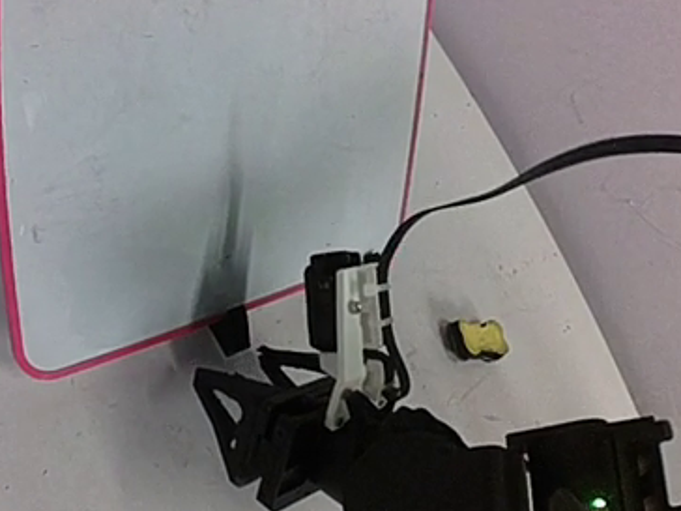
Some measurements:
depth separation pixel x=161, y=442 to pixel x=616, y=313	42.2 centimeters
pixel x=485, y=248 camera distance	71.4 centimeters
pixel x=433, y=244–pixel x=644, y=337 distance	36.5 centimeters
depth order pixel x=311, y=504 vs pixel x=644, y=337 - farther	pixel x=644, y=337
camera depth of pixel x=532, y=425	63.3 centimeters
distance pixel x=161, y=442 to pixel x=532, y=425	40.1 centimeters
